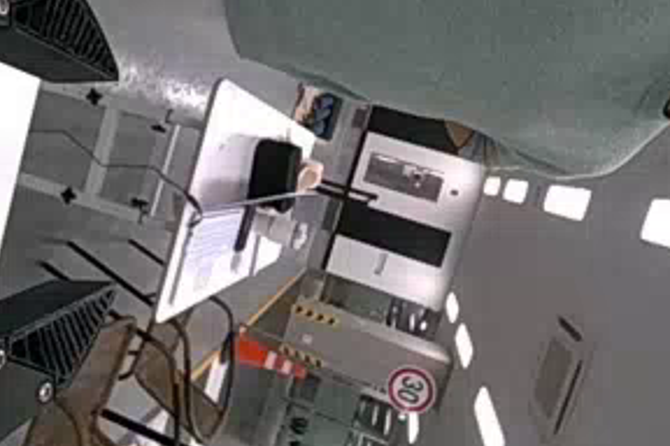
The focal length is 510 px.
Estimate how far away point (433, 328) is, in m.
9.097
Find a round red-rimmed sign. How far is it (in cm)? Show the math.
Location: (410, 379)
Endpoints: (389, 390), (436, 390)
Size in the image = 436 - 389 = 47 px
True size ≈ 42.6 cm
Distance from the camera = focal length · true size / size in the image = 510 · 42.6 / 47 = 462.3 cm
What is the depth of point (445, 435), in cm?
623.8
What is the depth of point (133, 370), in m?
1.875
